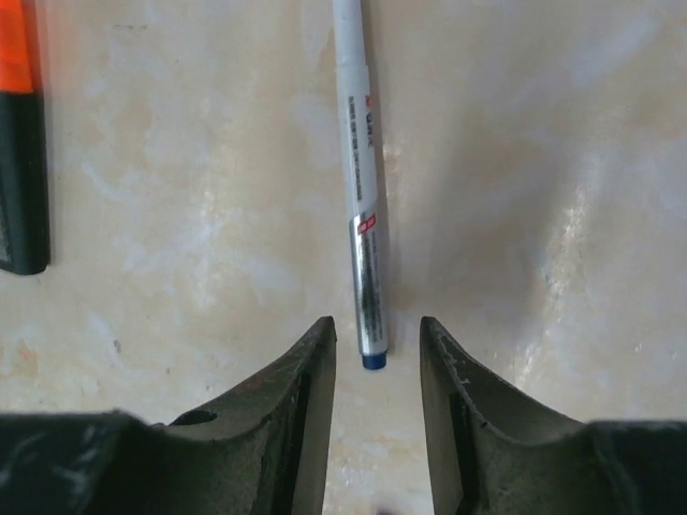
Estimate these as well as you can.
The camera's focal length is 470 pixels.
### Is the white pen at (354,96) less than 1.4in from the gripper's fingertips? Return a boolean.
False

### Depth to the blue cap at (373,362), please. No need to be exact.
7in

